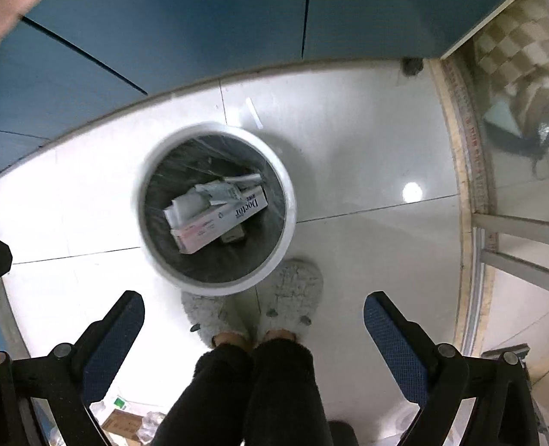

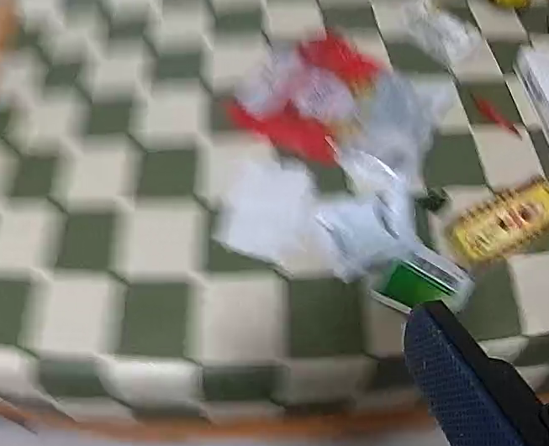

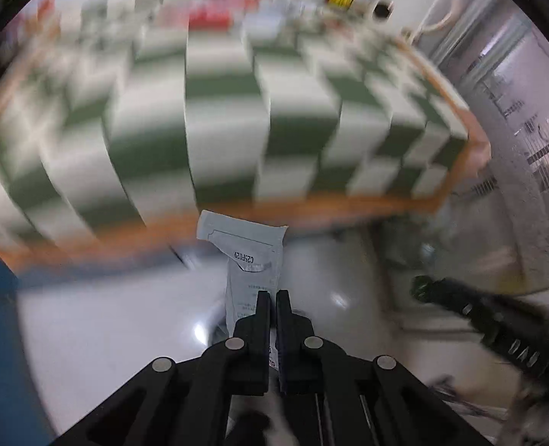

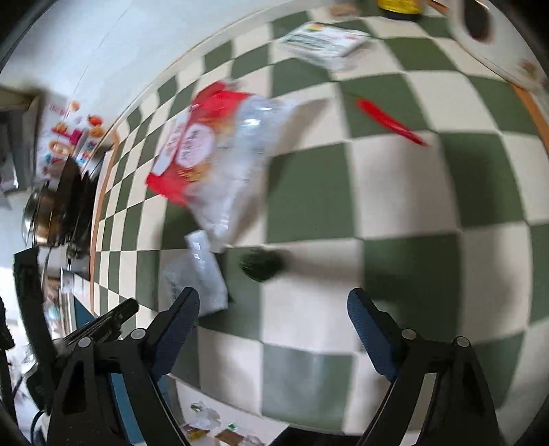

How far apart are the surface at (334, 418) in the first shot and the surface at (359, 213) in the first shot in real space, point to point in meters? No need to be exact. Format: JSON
{"answer_m": 0.66}
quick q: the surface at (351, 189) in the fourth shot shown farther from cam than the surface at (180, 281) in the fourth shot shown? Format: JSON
{"answer": false}
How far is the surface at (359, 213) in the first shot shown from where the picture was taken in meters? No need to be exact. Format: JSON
{"answer_m": 0.62}
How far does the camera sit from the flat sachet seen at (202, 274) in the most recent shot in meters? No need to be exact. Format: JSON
{"answer_m": 0.19}
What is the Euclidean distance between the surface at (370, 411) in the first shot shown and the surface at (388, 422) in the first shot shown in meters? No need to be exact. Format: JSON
{"answer_m": 0.12}
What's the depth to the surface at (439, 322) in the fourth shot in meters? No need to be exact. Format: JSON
{"answer_m": 0.10}
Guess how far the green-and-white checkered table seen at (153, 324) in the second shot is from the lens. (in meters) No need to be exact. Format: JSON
{"answer_m": 0.44}
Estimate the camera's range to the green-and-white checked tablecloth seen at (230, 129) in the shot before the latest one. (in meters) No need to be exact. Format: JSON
{"answer_m": 0.22}
